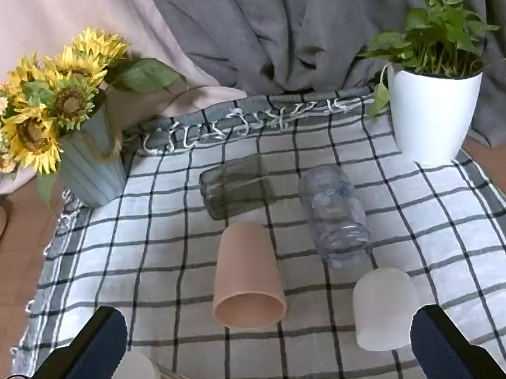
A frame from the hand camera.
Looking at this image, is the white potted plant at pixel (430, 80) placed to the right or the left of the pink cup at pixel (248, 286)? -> right
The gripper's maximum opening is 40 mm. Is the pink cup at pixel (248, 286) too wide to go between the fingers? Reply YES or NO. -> YES
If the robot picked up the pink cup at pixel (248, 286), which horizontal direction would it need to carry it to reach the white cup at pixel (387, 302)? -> right
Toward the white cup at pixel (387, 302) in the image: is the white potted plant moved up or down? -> down
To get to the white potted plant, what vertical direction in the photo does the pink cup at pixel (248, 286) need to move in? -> up
